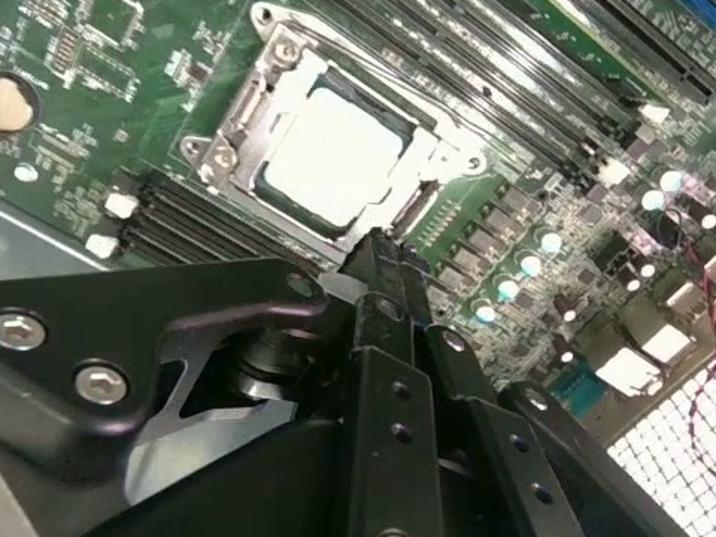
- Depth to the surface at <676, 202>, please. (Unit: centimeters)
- 24.1cm.
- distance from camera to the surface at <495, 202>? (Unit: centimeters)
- 24.1cm.
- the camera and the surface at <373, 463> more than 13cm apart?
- No.
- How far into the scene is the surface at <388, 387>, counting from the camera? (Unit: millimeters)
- 90mm.
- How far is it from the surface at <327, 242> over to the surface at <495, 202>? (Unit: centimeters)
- 7.0cm.
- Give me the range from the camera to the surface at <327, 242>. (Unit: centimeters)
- 24.3cm.
